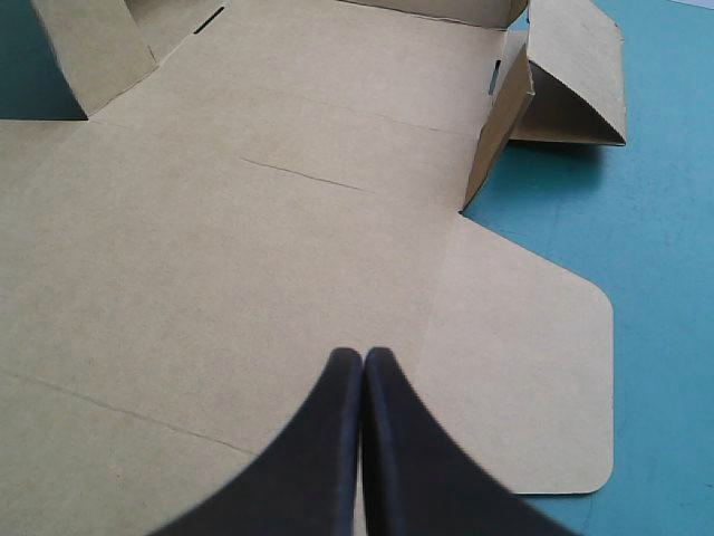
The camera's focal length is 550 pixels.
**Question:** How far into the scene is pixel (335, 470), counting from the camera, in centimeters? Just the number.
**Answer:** 7.4

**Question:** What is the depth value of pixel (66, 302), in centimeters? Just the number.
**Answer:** 31.2

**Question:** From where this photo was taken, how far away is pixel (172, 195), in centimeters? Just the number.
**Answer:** 37.2

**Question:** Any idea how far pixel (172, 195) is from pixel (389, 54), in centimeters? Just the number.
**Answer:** 25.1

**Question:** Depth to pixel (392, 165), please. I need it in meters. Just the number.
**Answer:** 0.404

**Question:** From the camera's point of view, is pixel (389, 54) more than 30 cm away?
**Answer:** Yes

